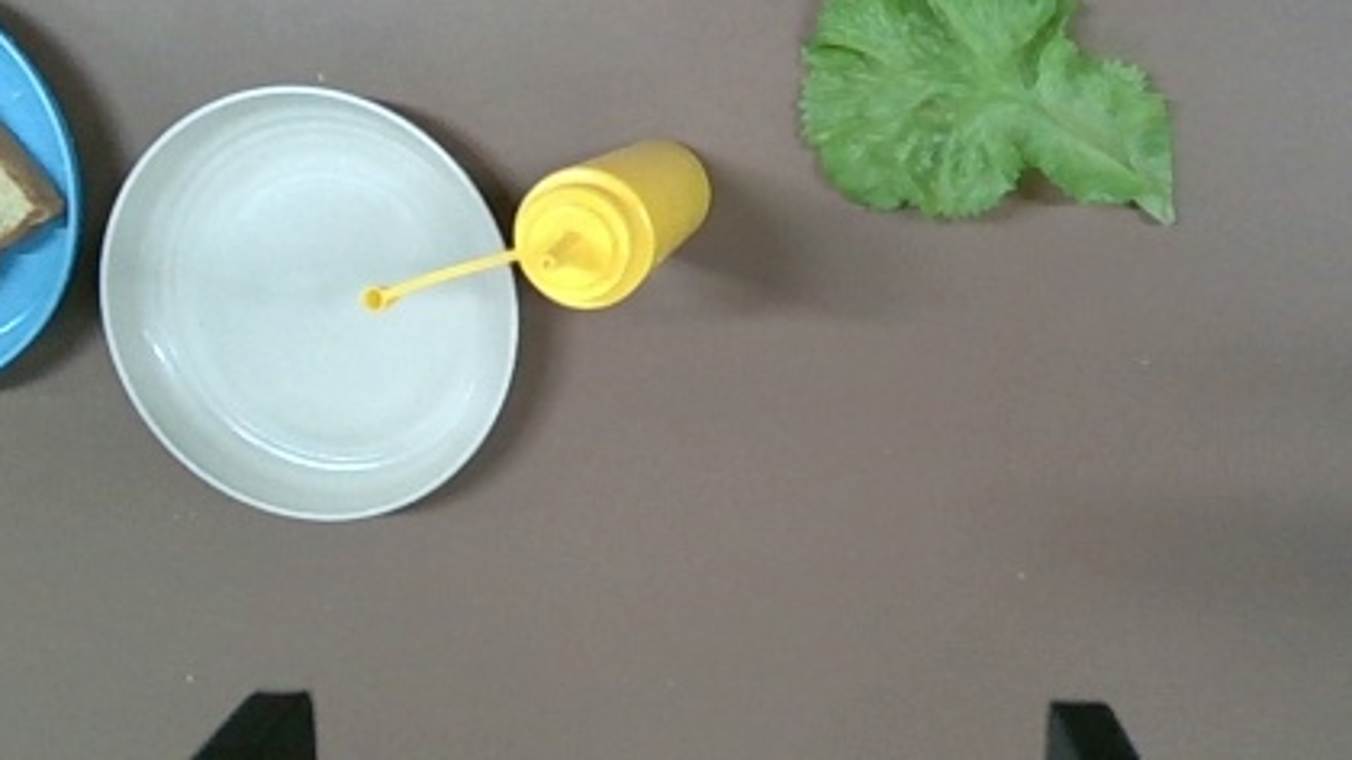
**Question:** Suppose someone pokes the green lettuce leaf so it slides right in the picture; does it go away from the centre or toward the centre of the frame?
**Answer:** away from the centre

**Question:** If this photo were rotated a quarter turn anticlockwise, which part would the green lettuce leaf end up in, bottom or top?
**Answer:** top

